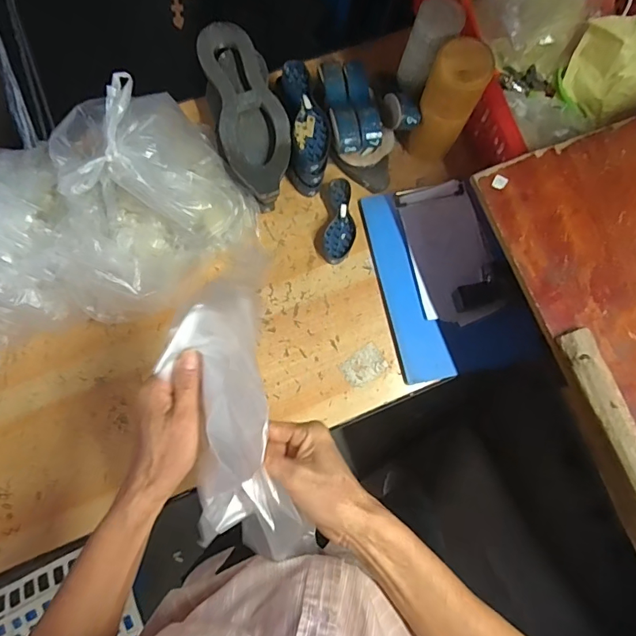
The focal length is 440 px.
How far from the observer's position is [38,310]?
1.907ft

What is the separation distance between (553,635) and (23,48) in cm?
231.4

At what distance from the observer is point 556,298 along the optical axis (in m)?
0.51

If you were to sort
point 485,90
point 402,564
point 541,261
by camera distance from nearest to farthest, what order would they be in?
1. point 402,564
2. point 541,261
3. point 485,90

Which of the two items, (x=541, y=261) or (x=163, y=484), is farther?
(x=541, y=261)

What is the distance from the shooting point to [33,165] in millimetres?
616

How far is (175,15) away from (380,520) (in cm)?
143.1

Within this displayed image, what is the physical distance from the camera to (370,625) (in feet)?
1.12

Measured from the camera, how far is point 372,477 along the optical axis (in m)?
1.32

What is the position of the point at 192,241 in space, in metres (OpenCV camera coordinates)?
(-0.186, -0.114, 0.659)

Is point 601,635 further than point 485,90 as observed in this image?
Yes

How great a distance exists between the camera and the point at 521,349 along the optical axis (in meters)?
0.77

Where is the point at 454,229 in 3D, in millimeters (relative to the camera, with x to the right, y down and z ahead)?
(222, -144, 722)

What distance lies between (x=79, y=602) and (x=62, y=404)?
392 mm

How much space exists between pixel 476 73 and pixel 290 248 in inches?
14.01

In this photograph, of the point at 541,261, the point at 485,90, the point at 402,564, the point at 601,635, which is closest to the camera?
the point at 402,564

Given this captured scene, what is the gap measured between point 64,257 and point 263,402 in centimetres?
36.5

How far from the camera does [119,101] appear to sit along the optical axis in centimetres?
50.0

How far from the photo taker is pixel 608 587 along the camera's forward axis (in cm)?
124.6

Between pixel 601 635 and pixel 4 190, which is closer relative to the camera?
pixel 4 190

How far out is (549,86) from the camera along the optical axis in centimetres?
75.1

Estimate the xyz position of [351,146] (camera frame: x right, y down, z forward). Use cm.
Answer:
(5.0, -25.7, 66.2)

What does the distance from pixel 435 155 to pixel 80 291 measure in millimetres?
573
